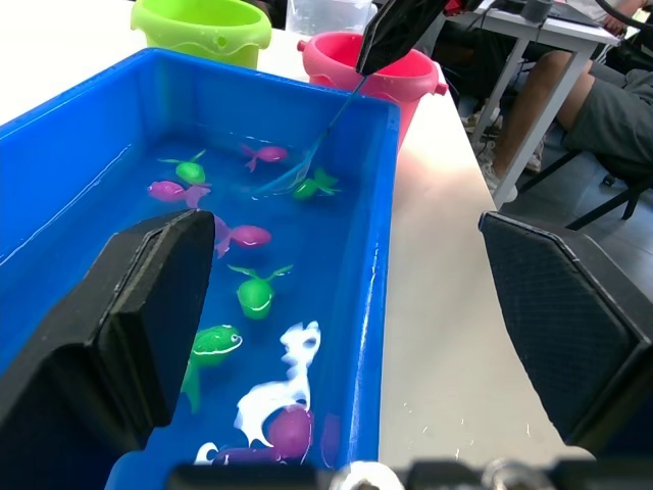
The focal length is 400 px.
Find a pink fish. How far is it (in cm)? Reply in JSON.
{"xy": [166, 191], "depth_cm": 27.7}
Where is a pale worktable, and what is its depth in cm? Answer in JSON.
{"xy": [434, 331], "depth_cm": 24.3}
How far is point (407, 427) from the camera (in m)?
0.194
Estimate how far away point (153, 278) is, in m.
0.062
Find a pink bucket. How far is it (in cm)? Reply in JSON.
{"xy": [409, 89], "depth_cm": 30.6}
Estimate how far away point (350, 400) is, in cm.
12.9
